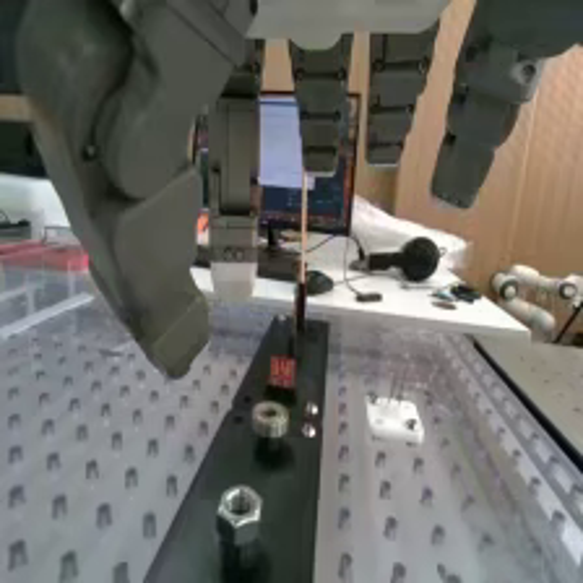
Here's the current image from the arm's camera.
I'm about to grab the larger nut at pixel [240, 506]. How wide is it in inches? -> 0.7in
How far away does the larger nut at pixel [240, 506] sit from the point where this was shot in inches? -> 6.3in
